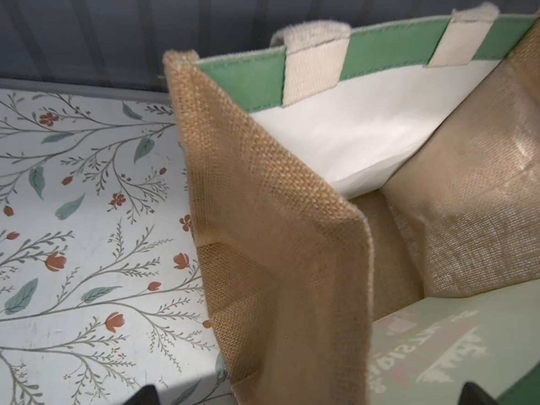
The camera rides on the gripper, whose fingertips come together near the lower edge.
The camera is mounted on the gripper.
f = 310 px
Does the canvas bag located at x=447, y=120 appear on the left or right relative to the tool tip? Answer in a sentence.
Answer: With the gripper as reference, the canvas bag located at x=447, y=120 sits to the right.
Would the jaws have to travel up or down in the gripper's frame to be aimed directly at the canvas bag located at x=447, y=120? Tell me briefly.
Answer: It's up in the gripper's frame.
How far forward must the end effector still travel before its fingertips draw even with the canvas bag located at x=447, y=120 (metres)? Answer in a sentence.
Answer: Only counting the approach direction, the canvas bag located at x=447, y=120 is forward of the fingertip plane by 0.222 m.
